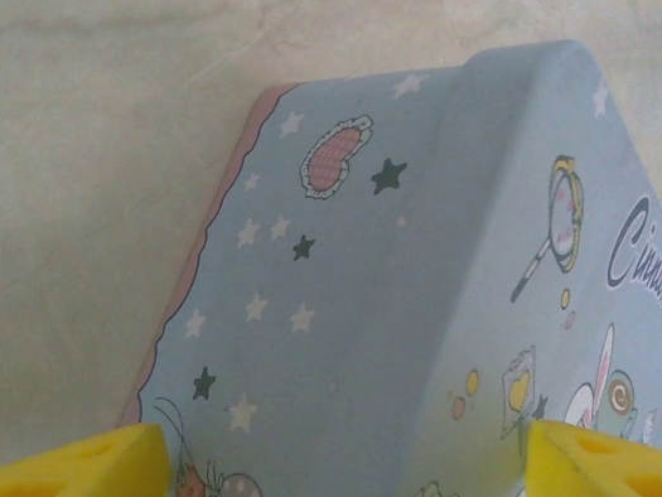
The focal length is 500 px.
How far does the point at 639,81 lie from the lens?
0.304 meters

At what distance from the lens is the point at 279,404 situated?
8.3 cm

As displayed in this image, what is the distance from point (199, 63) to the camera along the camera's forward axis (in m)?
0.113

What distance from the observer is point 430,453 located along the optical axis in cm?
7.0

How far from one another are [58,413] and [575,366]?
0.360 ft

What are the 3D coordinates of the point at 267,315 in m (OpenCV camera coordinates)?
(-0.012, 0.013, 0.092)

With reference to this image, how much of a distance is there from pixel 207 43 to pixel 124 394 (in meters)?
0.083

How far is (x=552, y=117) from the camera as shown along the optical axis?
0.077 metres

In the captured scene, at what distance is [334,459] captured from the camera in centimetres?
7.3

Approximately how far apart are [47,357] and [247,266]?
46 millimetres

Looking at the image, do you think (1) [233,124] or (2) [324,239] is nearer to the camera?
(2) [324,239]

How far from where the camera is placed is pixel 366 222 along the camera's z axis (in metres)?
0.085

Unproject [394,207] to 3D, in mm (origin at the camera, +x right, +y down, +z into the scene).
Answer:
(10, -7, 82)

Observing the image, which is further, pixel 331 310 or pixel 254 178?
pixel 254 178

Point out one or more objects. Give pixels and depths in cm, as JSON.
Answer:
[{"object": "box", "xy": [420, 275], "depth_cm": 7.5}]

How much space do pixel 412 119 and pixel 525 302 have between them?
0.037 m

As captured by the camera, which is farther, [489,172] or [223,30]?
[223,30]

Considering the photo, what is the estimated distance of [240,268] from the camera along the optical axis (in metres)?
0.102
